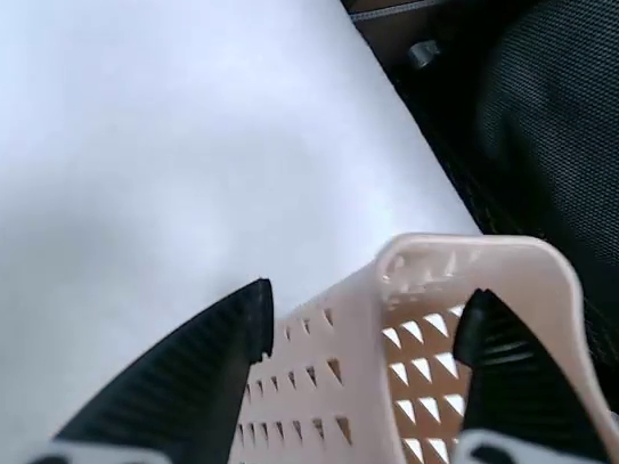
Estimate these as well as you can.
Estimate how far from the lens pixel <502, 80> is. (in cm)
The camera is 45.0cm from pixel <502, 80>.
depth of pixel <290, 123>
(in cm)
I'd estimate 34.9cm.
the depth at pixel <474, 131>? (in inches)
19.5in or so.
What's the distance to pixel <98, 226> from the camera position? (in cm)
The depth is 27.3cm.
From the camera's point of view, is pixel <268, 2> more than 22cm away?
yes
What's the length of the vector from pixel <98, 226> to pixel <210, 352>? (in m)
~0.193m
